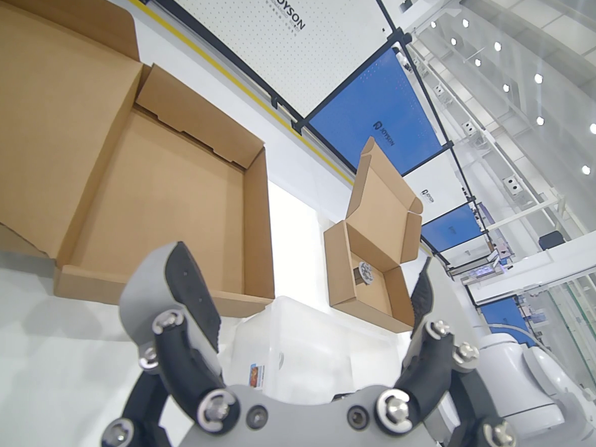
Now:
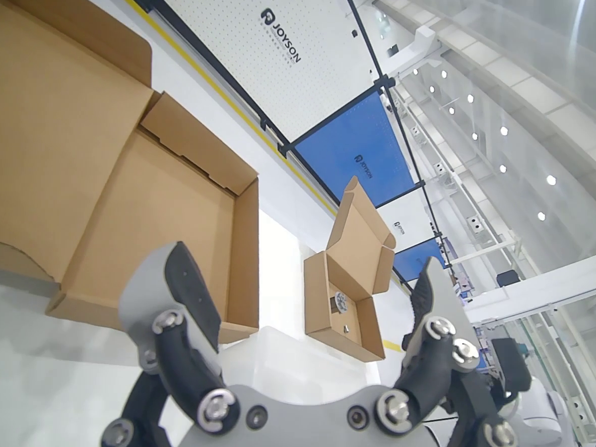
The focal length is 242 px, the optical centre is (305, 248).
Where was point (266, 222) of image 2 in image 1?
[279, 196]
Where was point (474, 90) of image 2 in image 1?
[501, 36]
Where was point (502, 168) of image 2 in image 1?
[539, 120]
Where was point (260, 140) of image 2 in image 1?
[272, 118]
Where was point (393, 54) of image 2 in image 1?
[406, 8]
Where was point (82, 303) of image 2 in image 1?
[81, 277]
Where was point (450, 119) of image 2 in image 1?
[476, 72]
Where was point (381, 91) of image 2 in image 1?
[397, 49]
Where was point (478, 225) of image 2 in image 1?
[516, 185]
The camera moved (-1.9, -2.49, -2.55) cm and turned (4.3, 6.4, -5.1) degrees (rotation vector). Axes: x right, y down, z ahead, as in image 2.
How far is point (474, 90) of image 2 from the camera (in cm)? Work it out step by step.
Match in image 1: (501, 36)
Lens distortion: too large to triangulate
Estimated depth ~ 431.5 cm
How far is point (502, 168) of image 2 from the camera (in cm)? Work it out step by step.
Match in image 1: (539, 120)
Lens distortion: too large to triangulate
Estimated depth ~ 446.9 cm
